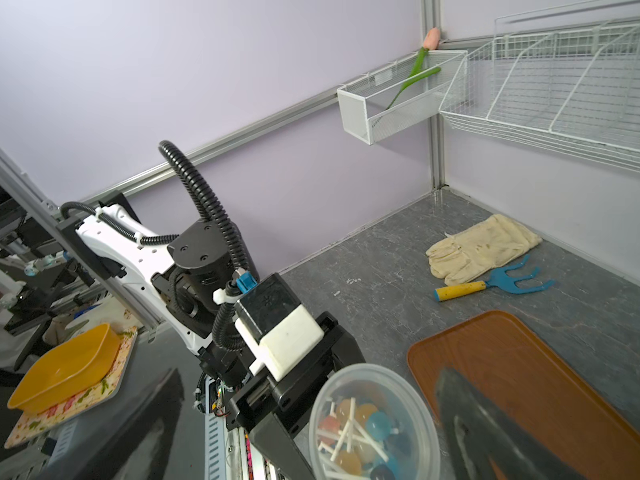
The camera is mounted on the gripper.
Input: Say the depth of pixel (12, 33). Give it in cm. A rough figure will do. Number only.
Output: 45
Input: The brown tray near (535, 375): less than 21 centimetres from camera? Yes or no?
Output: No.
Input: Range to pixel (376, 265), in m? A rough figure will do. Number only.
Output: 0.74
